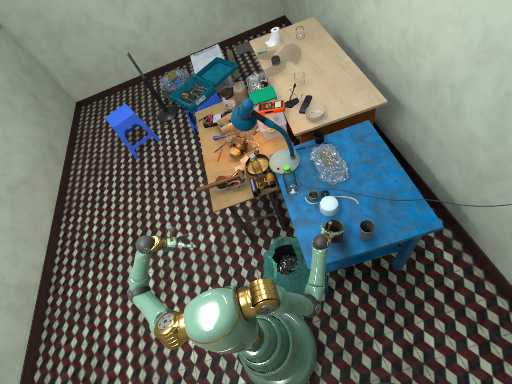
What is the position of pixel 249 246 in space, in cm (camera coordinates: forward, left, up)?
(229.0, 5.4, -45.5)

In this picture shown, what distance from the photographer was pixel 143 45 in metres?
3.827

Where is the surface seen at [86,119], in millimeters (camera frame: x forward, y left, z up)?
(4026, 2491, 1065)

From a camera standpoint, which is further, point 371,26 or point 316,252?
point 371,26

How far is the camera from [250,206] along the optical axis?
2.500 meters

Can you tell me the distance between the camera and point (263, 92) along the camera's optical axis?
77.62 inches

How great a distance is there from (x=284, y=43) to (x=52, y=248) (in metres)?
2.984

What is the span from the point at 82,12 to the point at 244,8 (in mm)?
2049

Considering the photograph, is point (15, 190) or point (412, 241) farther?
point (15, 190)

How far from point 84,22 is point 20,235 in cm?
270.0

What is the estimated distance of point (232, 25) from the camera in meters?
3.936

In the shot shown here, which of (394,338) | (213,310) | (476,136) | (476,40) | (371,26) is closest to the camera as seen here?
(213,310)

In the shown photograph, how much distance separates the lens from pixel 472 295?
5.671ft

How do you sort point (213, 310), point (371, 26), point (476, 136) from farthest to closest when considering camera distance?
point (371, 26), point (476, 136), point (213, 310)

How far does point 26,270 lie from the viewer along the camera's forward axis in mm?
2431

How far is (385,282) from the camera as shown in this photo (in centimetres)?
189.1

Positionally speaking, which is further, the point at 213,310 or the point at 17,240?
the point at 17,240

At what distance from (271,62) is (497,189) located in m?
1.768

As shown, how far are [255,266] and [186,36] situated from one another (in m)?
3.419

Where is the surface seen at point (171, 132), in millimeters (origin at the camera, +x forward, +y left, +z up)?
(3365, 1038, 731)

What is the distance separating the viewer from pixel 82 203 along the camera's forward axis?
10.108 ft

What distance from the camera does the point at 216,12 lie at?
147.80 inches

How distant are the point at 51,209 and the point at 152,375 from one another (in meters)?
2.103
